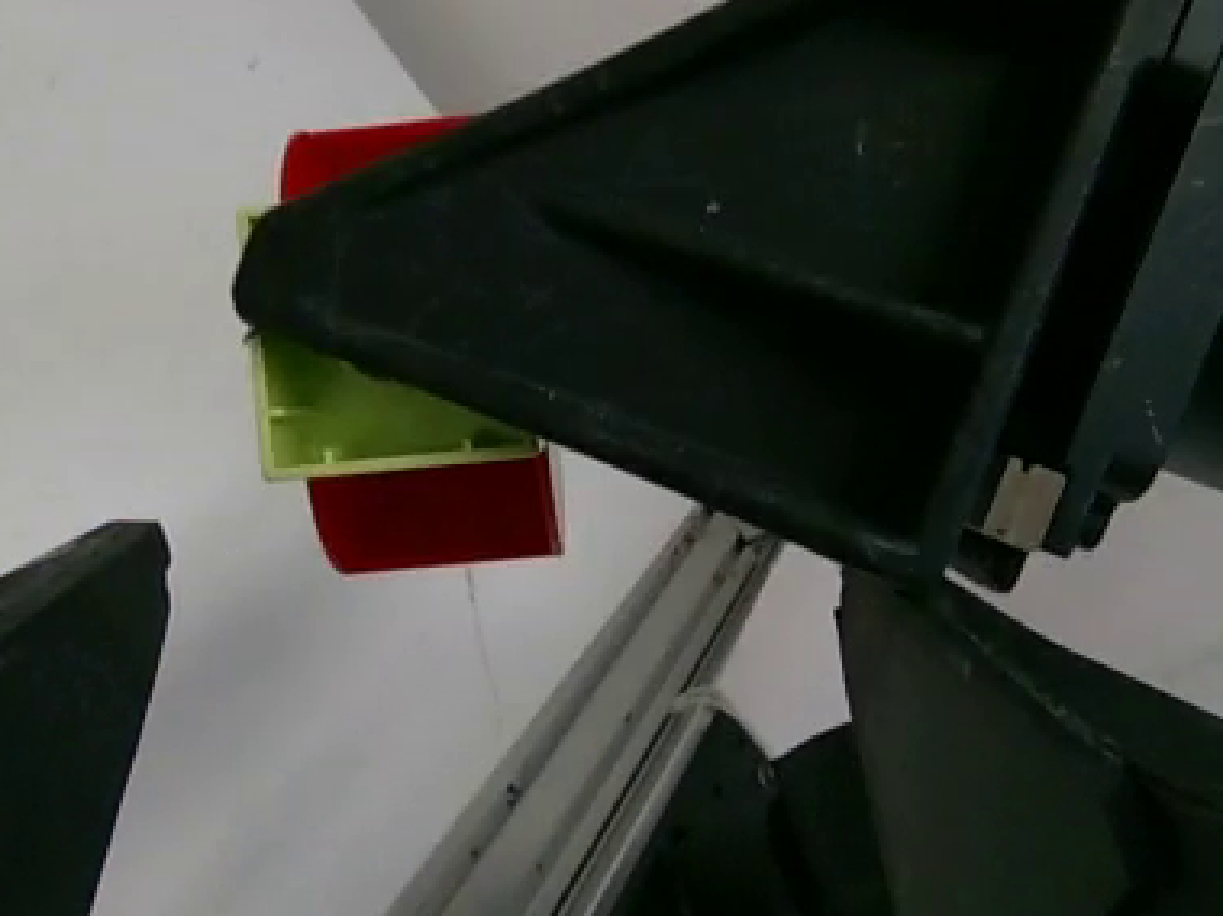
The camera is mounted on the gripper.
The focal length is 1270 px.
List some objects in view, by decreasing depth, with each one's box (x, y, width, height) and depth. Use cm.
1. red toy block: [281, 119, 284, 455], 16.8 cm
2. light green toy block: [252, 335, 290, 146], 14.8 cm

